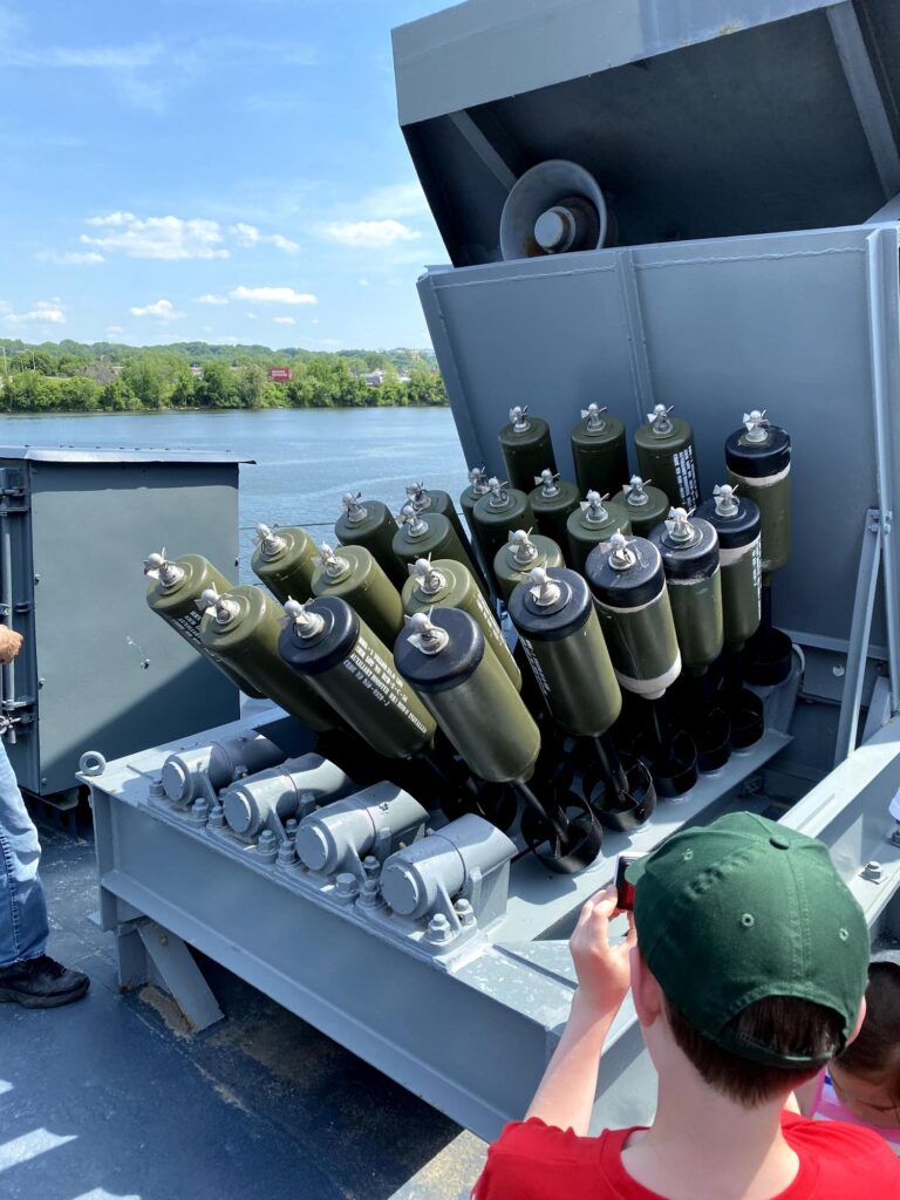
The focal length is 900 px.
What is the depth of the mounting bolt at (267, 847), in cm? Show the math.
Edge pixels: (268, 829), (268, 862)
Physical span: about 7.8 cm
Span in the image = 862 - 829 = 33 px
Depth = focal length * physical span / span in the image = 900 * 7.8 / 33 = 212.7 cm
